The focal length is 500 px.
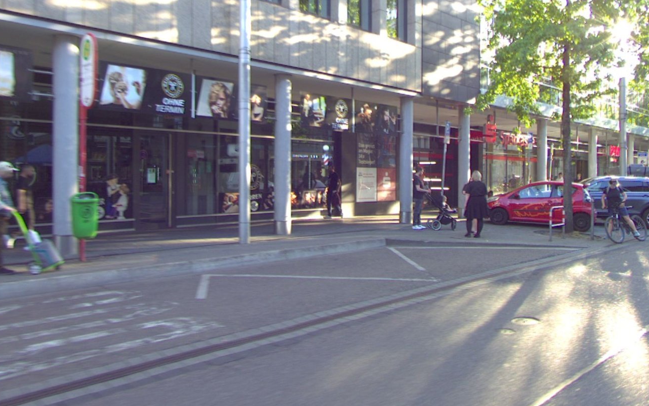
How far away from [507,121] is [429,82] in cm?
960

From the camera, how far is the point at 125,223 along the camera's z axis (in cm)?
1266

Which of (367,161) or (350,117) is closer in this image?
(350,117)

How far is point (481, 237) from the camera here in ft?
41.5

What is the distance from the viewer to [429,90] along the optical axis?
1582 cm

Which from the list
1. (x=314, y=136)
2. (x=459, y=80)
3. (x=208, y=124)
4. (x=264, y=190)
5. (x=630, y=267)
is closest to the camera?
(x=630, y=267)

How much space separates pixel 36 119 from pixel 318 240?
23.1ft

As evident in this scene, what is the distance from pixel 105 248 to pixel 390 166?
12683mm

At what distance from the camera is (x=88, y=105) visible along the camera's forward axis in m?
7.80

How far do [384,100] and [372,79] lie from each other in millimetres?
3217

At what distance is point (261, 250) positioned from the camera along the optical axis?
9020mm

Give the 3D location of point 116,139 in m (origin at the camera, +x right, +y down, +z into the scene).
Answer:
(-7.90, -2.31, 18.36)

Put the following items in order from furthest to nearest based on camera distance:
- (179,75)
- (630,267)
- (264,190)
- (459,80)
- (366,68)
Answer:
(459,80), (264,190), (366,68), (179,75), (630,267)

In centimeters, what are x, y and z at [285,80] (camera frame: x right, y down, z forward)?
(-96, -289, 1201)

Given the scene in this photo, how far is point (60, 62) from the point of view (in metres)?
8.44

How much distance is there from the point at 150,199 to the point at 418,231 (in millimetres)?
7835

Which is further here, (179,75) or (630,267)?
(179,75)

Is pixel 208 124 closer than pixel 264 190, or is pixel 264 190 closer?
pixel 208 124

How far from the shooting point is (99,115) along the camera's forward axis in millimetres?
14977

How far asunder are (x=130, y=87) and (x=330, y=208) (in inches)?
352

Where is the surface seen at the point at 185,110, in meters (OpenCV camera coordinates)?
(-2.95, -1.88, 10.28)

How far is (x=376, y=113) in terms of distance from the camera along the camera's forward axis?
14.7m

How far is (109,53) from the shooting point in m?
10.1
